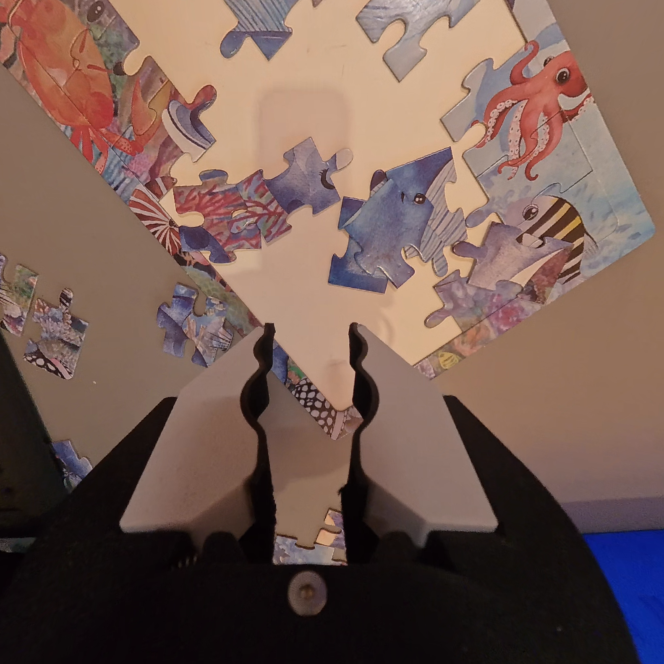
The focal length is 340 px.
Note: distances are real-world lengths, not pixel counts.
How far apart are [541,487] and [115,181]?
23.4cm

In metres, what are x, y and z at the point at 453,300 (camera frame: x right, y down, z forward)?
(0.070, -0.017, 0.206)

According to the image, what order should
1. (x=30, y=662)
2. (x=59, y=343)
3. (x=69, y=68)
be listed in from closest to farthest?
(x=30, y=662) < (x=69, y=68) < (x=59, y=343)

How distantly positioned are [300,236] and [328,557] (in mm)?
241

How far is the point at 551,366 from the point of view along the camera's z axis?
0.216 metres

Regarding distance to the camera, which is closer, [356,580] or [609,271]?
[356,580]

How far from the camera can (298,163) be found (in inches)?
7.40

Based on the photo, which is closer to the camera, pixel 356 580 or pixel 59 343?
pixel 356 580

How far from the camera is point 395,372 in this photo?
103 millimetres

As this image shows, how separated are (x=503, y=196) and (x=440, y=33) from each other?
0.081 metres

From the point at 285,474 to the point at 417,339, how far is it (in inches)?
5.25

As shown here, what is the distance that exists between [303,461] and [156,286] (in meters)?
0.152

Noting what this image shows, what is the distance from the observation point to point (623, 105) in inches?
7.21

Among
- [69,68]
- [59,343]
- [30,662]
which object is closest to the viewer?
[30,662]

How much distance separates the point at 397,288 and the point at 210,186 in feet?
0.391

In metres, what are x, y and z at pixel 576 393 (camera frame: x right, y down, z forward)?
(0.153, 0.040, 0.220)

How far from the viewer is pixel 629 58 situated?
0.178 metres

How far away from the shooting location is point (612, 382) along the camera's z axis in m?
0.218

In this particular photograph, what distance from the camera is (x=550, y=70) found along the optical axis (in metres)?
0.179

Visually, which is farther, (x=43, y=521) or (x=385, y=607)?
(x=43, y=521)

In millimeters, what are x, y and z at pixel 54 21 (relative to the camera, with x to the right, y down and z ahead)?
(-137, -151, 172)

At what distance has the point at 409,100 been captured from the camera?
7.18 inches

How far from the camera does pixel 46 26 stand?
0.172 m
